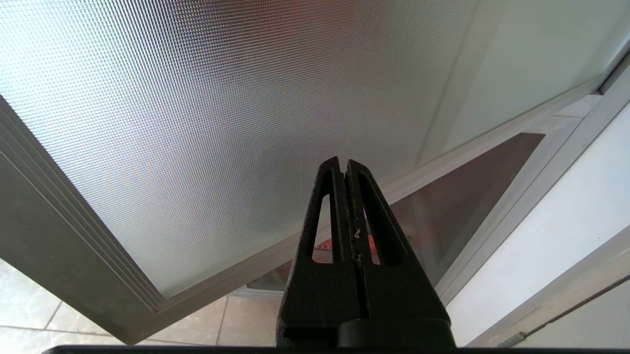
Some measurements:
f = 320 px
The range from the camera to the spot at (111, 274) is 15.9 centimeters.
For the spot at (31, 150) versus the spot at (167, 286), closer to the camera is the spot at (31, 150).
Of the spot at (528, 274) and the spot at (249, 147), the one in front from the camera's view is the spot at (249, 147).
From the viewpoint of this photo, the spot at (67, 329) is 109.7 centimeters away.
